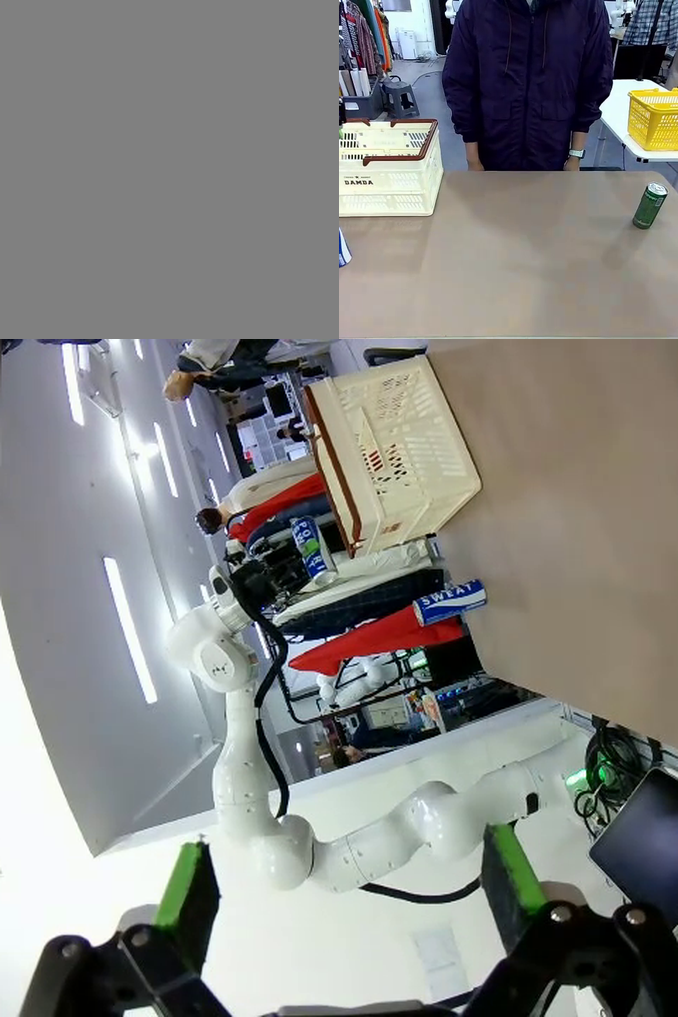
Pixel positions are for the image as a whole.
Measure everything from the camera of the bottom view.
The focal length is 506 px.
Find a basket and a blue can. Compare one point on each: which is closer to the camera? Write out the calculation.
Basket: at (396, 438), depth ≈ 70.1 cm
Blue can: at (452, 602), depth ≈ 91.4 cm
Depths: 70.1 < 91.4
Closer to the camera: basket
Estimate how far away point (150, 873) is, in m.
2.047
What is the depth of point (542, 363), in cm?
40.9
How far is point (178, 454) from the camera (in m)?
6.021
